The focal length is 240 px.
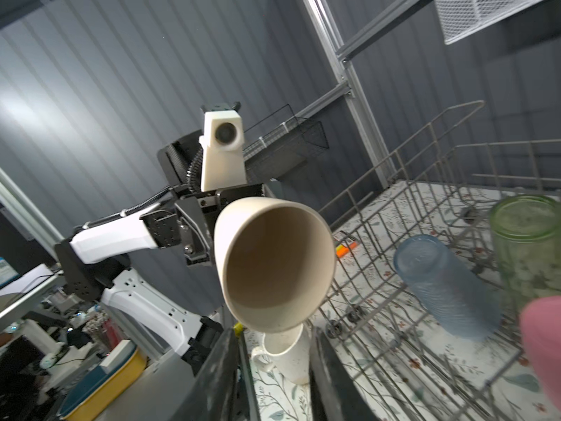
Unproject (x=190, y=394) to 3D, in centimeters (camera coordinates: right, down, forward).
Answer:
(-2.4, 4.6, 6.3)

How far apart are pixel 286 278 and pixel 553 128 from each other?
2.043 feet

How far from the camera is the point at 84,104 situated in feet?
2.04

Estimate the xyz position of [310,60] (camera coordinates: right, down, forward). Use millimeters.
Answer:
(99, -474, 789)

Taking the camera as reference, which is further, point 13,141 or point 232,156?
point 13,141

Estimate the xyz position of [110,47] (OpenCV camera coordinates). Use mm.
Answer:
(-463, -417, 617)

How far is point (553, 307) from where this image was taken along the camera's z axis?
0.23 metres

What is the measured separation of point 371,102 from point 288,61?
0.32 meters

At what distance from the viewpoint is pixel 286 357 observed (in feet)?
1.36

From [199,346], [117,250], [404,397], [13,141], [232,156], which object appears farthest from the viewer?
[13,141]

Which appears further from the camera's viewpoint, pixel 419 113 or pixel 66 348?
pixel 66 348

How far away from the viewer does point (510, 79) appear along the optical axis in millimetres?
476

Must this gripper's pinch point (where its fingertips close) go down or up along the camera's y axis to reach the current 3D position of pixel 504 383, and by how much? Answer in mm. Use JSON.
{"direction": "down", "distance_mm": 157}

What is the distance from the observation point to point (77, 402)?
694mm

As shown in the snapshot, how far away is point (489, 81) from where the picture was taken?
506mm

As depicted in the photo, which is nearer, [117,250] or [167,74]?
[117,250]

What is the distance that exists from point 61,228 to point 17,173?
170 millimetres

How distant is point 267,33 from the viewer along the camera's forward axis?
73.2 cm

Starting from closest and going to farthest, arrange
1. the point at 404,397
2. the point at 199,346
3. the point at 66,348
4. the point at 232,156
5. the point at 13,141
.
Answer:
the point at 232,156
the point at 404,397
the point at 199,346
the point at 13,141
the point at 66,348

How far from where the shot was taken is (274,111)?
78.1 centimetres

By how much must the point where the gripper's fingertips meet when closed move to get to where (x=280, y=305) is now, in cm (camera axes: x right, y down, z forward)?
(0.4, 1.3, 7.1)

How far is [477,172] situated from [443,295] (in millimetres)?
514

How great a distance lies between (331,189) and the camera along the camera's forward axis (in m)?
0.90

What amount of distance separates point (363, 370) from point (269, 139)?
0.62m

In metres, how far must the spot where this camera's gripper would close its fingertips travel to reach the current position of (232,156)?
0.19

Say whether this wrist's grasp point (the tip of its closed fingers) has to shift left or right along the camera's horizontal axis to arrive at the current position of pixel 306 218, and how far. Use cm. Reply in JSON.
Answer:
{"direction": "right", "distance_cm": 2.1}

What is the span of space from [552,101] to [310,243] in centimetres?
58.9
